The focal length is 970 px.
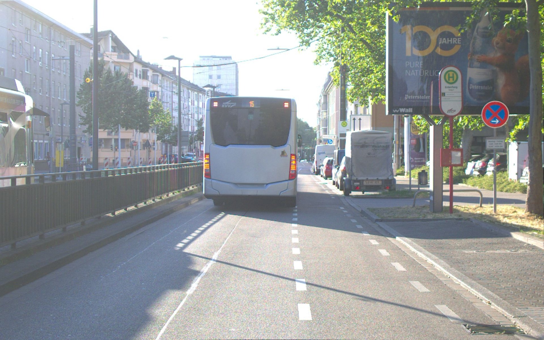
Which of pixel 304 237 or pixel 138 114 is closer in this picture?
pixel 304 237

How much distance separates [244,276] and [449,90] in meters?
11.7

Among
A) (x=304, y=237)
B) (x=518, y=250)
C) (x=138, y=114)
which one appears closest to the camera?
(x=518, y=250)

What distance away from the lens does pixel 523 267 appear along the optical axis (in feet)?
43.4

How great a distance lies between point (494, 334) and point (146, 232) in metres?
11.2

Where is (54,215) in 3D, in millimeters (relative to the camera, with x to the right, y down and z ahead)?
(-3172, 722, 14307)

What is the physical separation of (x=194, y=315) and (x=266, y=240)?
813 centimetres

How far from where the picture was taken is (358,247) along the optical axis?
54.1 feet

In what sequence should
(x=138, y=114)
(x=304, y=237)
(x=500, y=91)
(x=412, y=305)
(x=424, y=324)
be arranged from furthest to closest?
1. (x=138, y=114)
2. (x=500, y=91)
3. (x=304, y=237)
4. (x=412, y=305)
5. (x=424, y=324)

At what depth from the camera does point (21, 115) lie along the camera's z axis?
21.3 m

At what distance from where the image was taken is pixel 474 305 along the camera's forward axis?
10158 mm

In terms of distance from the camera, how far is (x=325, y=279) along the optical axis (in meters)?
12.0

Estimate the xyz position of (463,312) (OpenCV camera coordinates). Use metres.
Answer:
(1.93, 1.45, 9.72)

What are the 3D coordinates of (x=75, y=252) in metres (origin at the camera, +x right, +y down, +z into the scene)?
(-2.75, 1.20, 13.71)

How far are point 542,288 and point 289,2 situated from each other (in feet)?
148

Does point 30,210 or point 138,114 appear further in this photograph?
point 138,114

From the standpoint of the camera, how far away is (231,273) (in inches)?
496

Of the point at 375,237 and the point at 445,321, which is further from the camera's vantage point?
the point at 375,237

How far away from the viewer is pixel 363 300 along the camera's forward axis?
33.7 feet

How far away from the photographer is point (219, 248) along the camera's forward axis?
1579cm

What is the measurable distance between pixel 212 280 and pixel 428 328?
3.76m

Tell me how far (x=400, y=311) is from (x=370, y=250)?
6304 millimetres

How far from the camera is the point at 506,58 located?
80.7 ft
